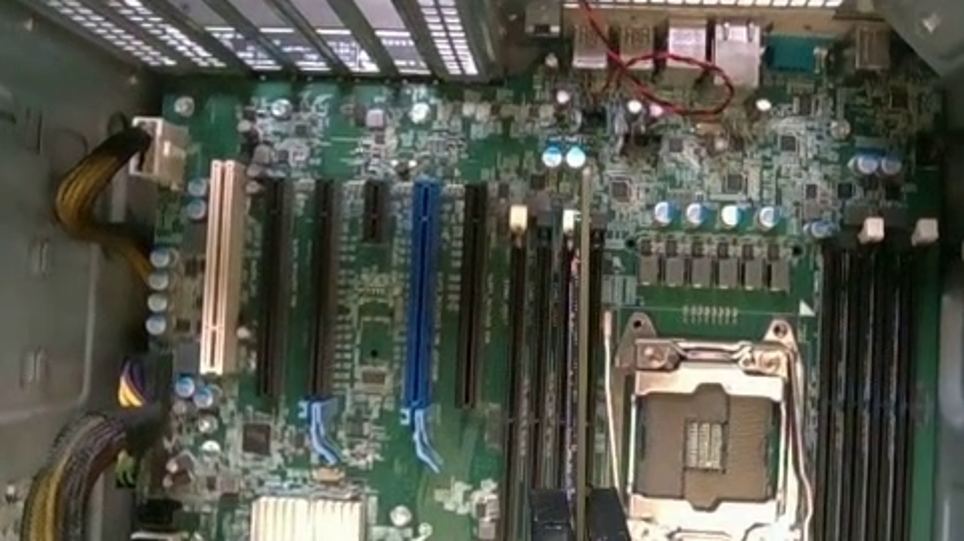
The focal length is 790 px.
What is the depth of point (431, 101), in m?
0.326
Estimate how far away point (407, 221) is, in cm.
32.4
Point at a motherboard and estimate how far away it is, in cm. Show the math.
Position in the image: (439, 301)
Opposite edges: (148, 336), (932, 312)
Size in pixels = sqrt((932 - 148)^2 + (336 - 312)^2) = 784 px
Actual size: about 31.8 cm
Depth = focal length * actual size / size in pixels = 790 * 31.8 / 784 = 32.0 cm
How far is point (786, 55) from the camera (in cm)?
31.0
